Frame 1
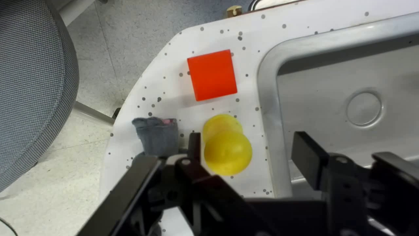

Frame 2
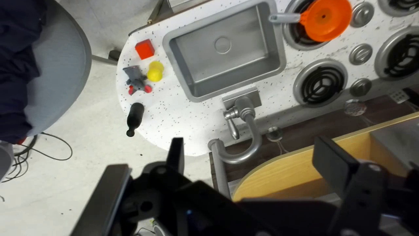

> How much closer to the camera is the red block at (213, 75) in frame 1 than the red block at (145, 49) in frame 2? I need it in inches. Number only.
13
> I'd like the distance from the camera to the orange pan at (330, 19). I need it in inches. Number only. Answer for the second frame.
19
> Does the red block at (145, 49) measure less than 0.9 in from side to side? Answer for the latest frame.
No.
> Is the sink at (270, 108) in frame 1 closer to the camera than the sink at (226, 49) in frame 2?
Yes.
